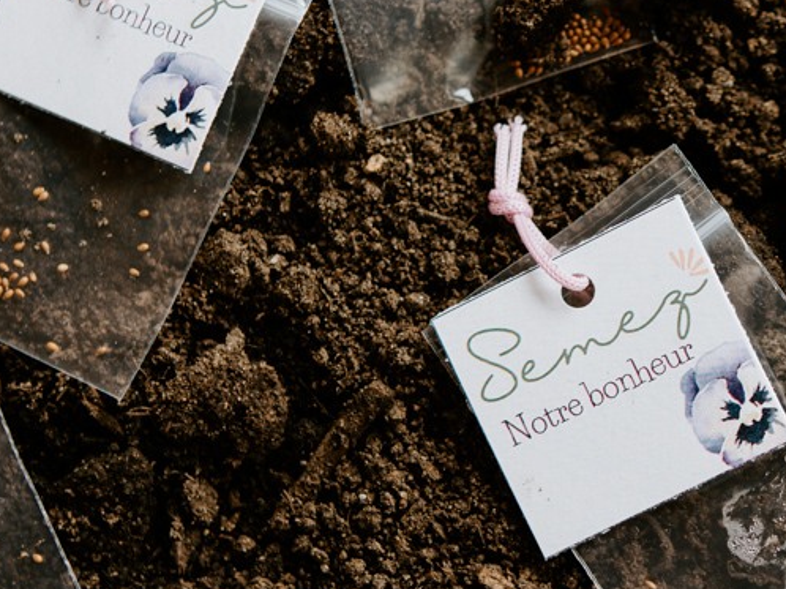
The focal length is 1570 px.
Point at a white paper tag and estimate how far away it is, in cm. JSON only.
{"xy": [614, 379], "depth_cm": 21.7}
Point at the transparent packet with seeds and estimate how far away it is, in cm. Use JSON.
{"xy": [769, 515], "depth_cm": 21.9}
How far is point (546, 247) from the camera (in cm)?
21.8
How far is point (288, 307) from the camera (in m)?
0.228
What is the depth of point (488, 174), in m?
0.231
